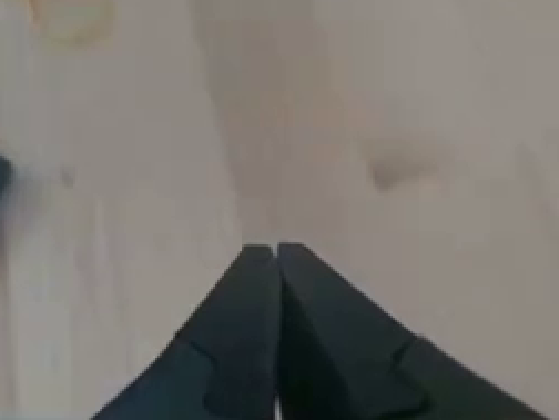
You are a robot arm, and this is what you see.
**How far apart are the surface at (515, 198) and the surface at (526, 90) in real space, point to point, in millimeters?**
My estimate is 38 millimeters.

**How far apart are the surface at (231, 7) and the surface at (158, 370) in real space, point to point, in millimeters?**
My estimate is 236 millimeters.

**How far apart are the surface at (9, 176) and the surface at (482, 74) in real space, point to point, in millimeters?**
My estimate is 184 millimeters.

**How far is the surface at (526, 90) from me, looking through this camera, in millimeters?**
Around 238 millimeters.

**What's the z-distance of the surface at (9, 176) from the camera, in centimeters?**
The camera is 28.5 centimeters from the surface at (9, 176).

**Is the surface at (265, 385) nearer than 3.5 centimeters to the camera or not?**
No.

